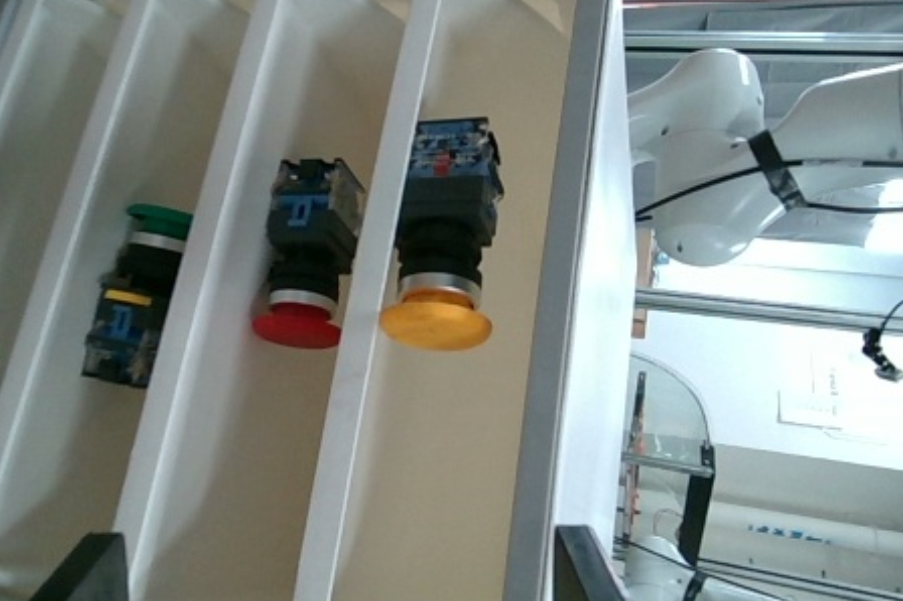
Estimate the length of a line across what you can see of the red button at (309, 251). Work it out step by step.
True span ≈ 7.8 cm
Opposite edges: (295, 348), (324, 160)
Span in the image = √((324 − 295)² + (348 − 160)²) = 190 px
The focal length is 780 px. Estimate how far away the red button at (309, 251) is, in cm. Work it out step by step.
Distance = focal length × true span / span in the image = 780 × 7.8 / 190 = 32.0 cm
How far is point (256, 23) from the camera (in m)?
0.310
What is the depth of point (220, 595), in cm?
26.4
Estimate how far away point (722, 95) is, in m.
0.830
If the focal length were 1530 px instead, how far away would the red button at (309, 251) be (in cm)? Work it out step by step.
Distance = focal length × true span / span in the image = 1530 × 7.8 / 190 = 62.8 cm
